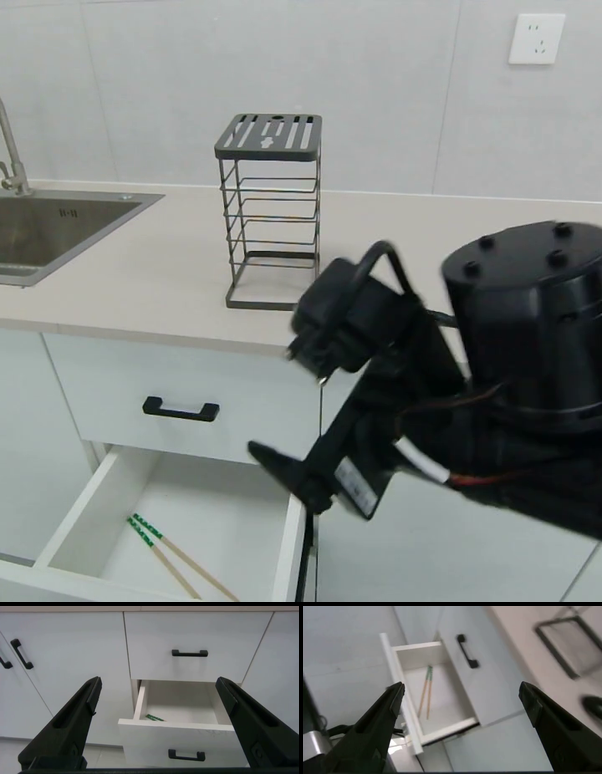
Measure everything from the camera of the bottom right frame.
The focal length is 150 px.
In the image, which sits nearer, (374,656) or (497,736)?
(497,736)

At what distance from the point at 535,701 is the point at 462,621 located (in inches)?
14.40

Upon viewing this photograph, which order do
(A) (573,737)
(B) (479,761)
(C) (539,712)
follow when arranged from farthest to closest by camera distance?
(B) (479,761) > (C) (539,712) > (A) (573,737)

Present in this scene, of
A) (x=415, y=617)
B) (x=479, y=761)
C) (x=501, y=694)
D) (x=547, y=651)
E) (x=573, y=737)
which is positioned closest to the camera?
(x=573, y=737)

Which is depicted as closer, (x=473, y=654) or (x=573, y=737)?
(x=573, y=737)

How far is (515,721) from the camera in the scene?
1.081 feet

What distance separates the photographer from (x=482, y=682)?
0.40 m

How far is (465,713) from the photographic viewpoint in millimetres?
630

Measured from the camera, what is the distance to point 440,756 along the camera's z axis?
0.84m

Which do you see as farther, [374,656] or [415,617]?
[374,656]

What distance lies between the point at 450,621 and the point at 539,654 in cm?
29.7

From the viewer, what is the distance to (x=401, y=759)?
61.5 cm

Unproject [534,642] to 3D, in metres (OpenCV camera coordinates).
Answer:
(0.150, -0.084, 0.270)

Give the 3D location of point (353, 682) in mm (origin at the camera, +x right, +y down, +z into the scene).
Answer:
(-567, -46, 897)

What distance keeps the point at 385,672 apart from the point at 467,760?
711 mm

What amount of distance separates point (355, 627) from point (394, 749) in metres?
0.89

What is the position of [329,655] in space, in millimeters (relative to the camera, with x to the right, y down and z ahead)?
(-731, -203, 924)

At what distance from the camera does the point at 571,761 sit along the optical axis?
0.224ft

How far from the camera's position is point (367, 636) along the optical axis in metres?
1.03

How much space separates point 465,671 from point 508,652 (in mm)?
177

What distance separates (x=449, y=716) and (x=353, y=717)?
1.846 ft

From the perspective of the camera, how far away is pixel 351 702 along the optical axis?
85.3 centimetres

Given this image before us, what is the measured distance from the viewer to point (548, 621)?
0.962 ft
